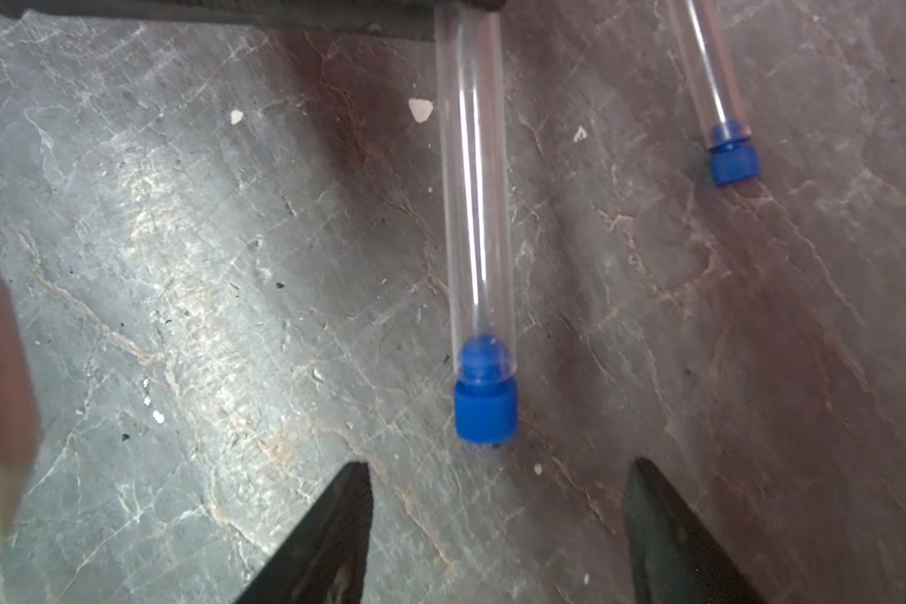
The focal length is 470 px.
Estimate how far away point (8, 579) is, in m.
0.144
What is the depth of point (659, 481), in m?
0.087
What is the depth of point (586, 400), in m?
0.169
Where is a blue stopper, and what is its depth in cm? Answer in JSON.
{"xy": [487, 386], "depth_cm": 11.0}
